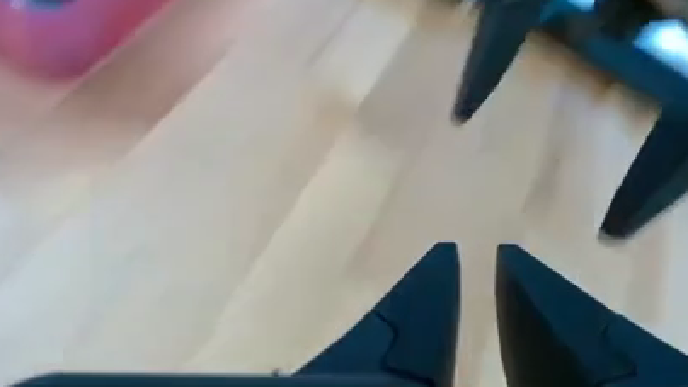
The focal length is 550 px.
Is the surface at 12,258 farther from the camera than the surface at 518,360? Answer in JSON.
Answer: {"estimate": true}
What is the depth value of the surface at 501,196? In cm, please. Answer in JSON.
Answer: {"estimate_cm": 38.9}
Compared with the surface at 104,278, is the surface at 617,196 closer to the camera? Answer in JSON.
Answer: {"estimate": true}
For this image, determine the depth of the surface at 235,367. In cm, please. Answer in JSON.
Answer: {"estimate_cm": 28.7}
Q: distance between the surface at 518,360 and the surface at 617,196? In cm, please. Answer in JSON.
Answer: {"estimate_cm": 12.6}
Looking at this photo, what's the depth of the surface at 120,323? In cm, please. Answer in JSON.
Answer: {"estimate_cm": 28.4}
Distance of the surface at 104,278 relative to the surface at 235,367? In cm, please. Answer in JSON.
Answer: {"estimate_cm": 7.8}
